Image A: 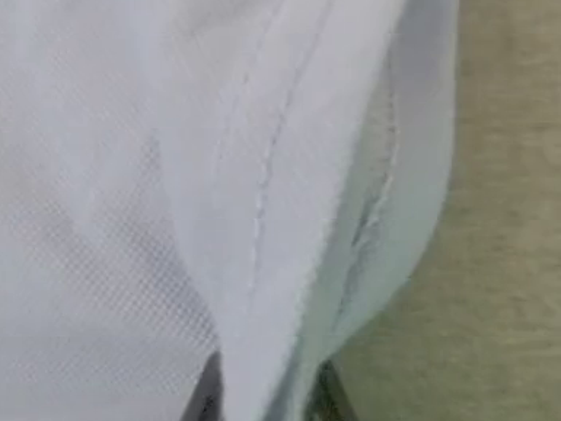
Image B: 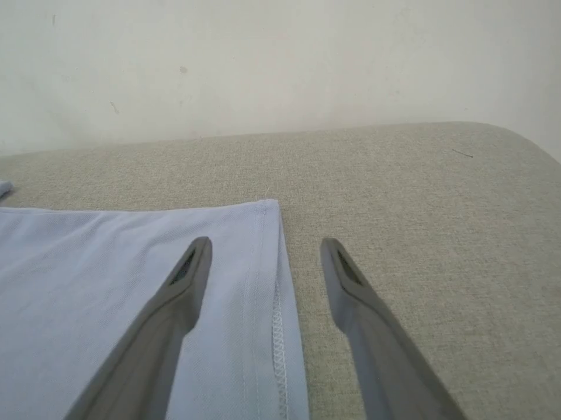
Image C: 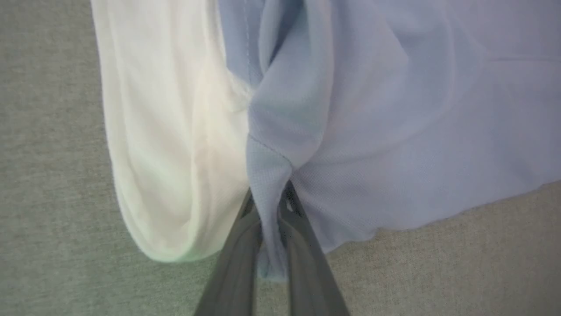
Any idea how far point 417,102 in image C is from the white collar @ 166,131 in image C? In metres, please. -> 0.138 m.
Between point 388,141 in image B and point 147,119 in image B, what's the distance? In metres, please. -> 0.372 m.
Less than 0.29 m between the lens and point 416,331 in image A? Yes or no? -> Yes.
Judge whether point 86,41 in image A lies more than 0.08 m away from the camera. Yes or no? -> Yes.
